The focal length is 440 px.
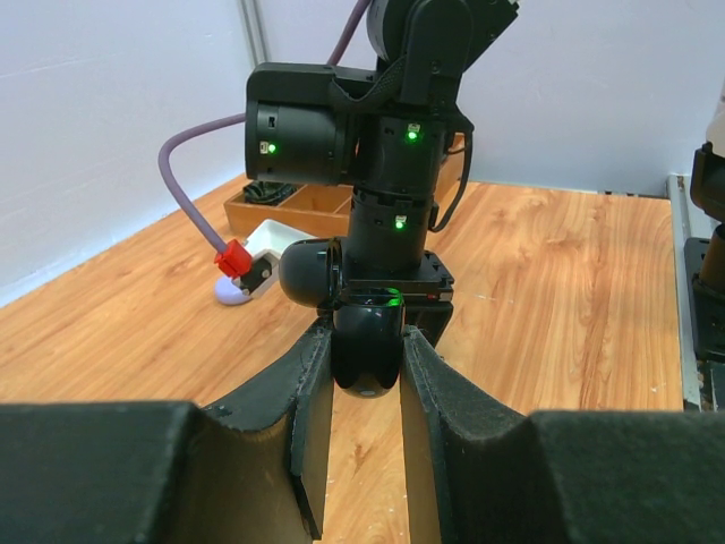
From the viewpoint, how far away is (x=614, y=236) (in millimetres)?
531

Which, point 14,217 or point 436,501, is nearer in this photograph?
point 436,501

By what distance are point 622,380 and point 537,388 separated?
0.068 m

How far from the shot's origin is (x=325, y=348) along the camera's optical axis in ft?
0.377

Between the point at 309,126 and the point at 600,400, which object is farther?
the point at 600,400

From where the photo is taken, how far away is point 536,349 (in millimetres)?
388

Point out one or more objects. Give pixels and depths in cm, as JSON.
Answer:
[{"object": "glossy black charging case", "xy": [366, 365], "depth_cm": 11.9}]

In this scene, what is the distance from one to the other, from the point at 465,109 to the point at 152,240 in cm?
54.6

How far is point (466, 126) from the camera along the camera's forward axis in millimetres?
281

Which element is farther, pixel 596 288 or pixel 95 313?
pixel 95 313

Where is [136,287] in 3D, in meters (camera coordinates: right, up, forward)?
(-0.289, -0.014, 0.544)

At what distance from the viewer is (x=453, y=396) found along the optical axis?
0.085m

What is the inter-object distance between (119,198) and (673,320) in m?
0.740

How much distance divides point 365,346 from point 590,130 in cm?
70.5

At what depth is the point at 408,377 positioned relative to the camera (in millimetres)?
104

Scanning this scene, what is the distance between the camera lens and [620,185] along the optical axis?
0.702 meters

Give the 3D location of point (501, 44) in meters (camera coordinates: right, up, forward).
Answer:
(0.203, 0.357, 0.676)

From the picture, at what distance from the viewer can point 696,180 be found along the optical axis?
14.71 inches
